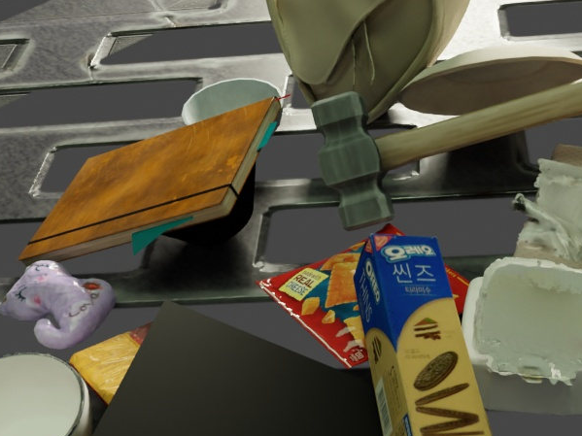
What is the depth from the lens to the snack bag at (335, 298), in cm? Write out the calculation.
Edges: (259, 284), (469, 282)
Physical span across the view: about 17.3 cm
Span in pixels = sqrt((469 - 259)^2 + (284 - 282)^2) = 210 px
Focal length: about 890 px
Distance from the camera = focal length * physical span / span in pixels = 890 * 17.3 / 210 = 73.3 cm
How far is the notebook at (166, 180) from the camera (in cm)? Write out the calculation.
Edges: (19, 259), (279, 100)
Physical span across the view: about 27.8 cm
Span in pixels = sqrt((279 - 19)^2 + (259 - 100)^2) = 305 px
Distance from the camera = focal length * physical span / span in pixels = 890 * 27.8 / 305 = 81.1 cm
